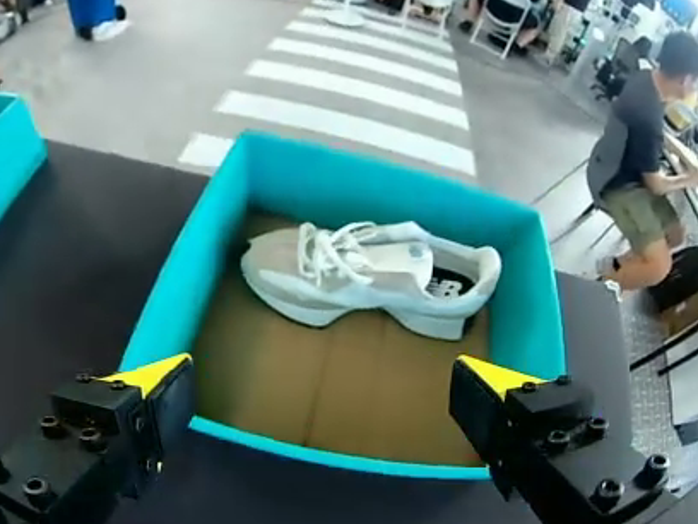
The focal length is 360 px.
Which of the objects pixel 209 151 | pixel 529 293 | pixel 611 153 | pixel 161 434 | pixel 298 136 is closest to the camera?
pixel 161 434

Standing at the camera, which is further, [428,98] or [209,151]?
[428,98]

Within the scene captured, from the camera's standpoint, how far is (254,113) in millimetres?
1799

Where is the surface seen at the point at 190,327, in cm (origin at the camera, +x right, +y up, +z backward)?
(-16.4, -7.2, -34.7)

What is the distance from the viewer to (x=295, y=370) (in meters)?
0.382

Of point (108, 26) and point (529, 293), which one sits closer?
point (529, 293)

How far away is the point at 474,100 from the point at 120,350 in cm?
268.5

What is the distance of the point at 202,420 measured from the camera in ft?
0.716

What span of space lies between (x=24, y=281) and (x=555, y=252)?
2.041 metres

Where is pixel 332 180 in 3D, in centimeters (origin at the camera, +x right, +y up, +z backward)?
(-1.8, 9.4, -41.1)

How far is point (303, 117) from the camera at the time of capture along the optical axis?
1851 mm

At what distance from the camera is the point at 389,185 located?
1.323 feet

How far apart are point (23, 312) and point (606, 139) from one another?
6.235 feet

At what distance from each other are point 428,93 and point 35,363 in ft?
8.315

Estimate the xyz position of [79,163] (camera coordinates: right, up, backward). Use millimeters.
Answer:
(-452, 157, -465)

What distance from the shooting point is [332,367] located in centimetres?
39.3

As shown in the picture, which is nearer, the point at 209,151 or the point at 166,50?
the point at 209,151

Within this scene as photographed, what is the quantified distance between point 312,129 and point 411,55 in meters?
1.425

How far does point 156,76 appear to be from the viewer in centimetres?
185.6

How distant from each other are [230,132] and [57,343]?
1.581 metres

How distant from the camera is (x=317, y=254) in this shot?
352 millimetres

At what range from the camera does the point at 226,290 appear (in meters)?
0.414

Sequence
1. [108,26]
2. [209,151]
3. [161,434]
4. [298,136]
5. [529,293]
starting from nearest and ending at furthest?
[161,434] < [529,293] < [209,151] < [298,136] < [108,26]
